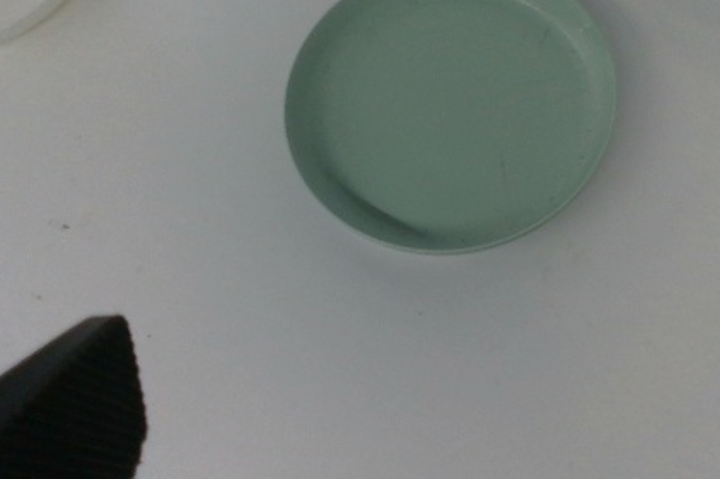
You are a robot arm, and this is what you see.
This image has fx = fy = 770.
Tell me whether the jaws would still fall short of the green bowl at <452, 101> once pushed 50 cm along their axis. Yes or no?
No
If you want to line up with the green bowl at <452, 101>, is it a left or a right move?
right
